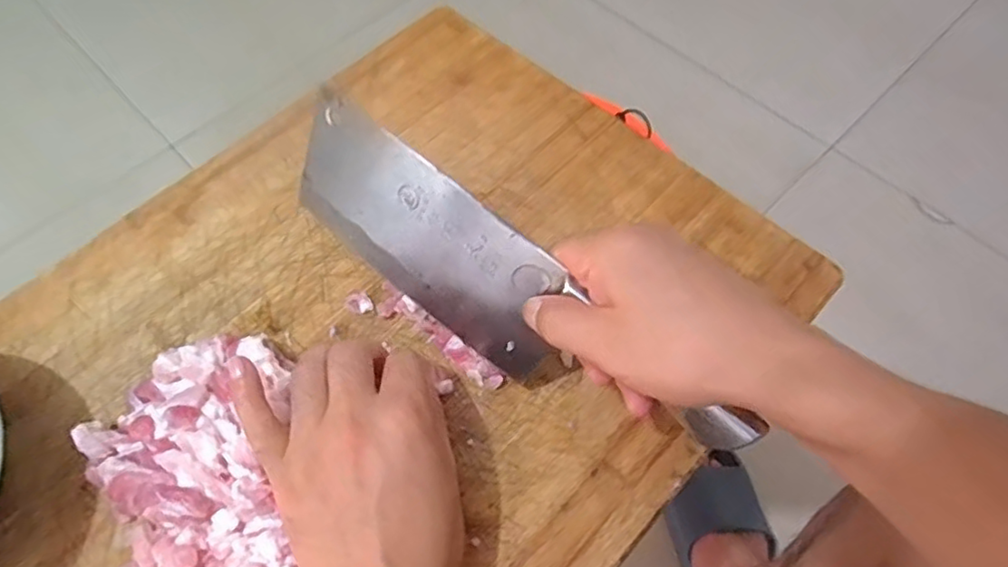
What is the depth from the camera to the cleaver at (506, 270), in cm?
34.7
